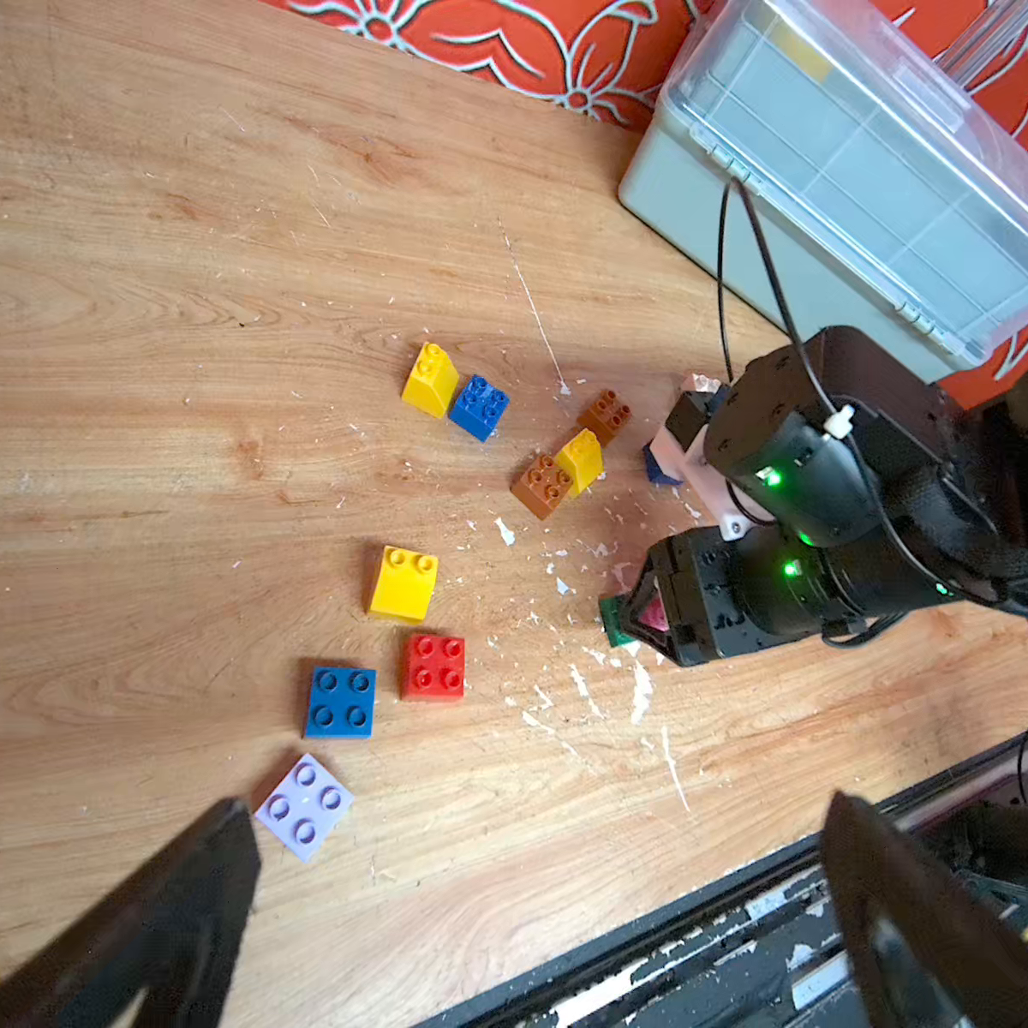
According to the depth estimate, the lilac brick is 26.9 cm from the camera.
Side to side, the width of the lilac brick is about 3.3 cm.
